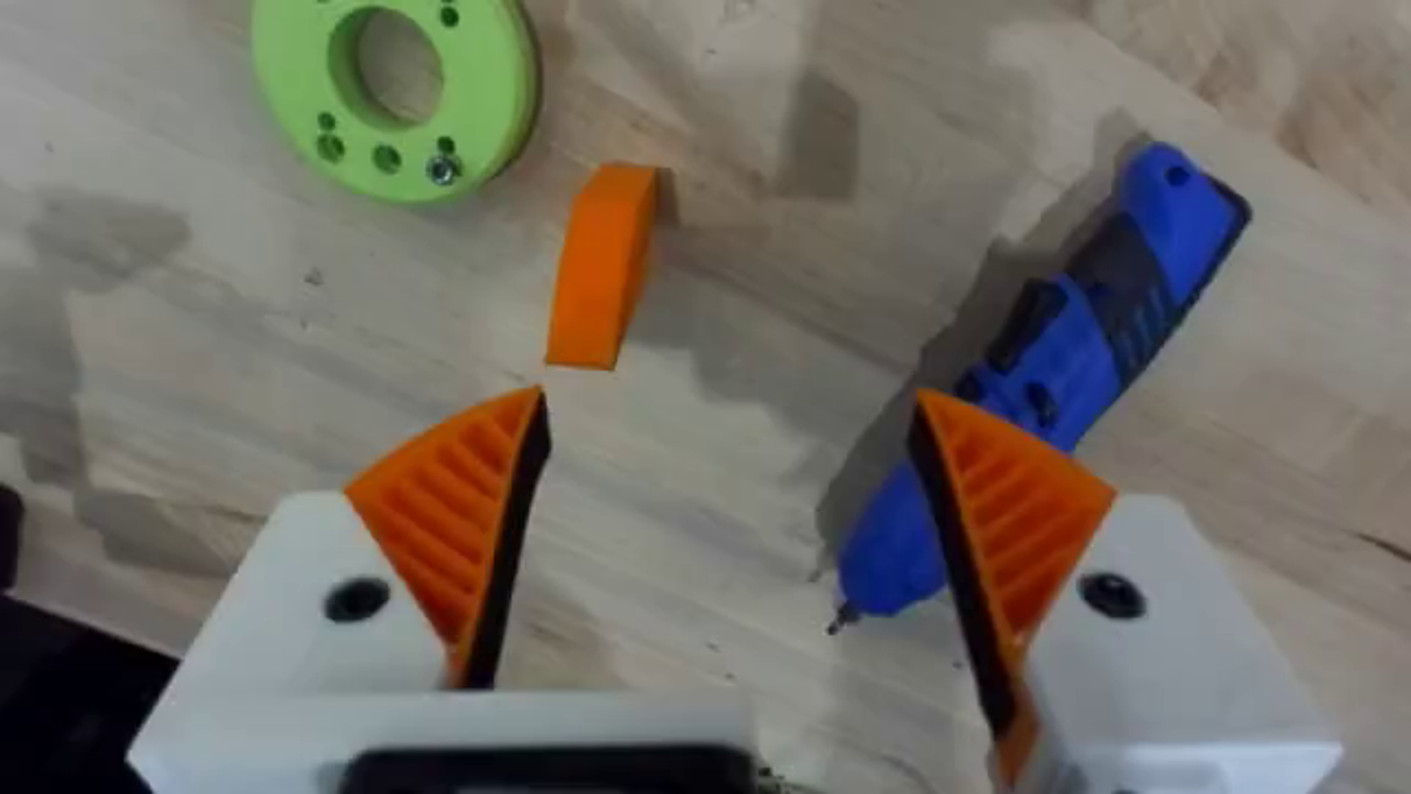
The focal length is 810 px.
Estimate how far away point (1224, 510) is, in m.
0.343
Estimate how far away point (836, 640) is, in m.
0.387
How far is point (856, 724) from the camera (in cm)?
41.2
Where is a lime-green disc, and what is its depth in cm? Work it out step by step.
Location: (404, 162)
Opposite edges: (270, 101), (536, 101)
Apparent size = 536 − 270 = 266 px
Real size ≈ 8.8 cm
Depth = focal length × real size / apparent size = 810 × 8.8 / 266 = 26.8 cm
